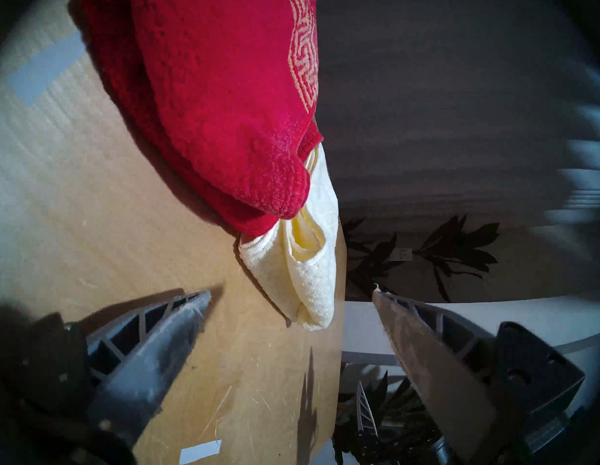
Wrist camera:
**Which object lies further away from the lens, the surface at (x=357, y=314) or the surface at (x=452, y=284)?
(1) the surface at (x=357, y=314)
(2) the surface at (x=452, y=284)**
2

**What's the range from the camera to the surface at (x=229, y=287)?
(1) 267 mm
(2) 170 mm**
2

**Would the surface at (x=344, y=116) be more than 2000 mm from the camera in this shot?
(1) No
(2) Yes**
1

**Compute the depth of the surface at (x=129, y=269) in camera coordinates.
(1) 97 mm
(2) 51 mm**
1

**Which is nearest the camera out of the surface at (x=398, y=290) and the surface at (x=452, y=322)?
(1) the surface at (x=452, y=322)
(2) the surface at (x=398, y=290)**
1

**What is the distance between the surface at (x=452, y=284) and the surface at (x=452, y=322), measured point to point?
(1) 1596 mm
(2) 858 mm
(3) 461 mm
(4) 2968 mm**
1

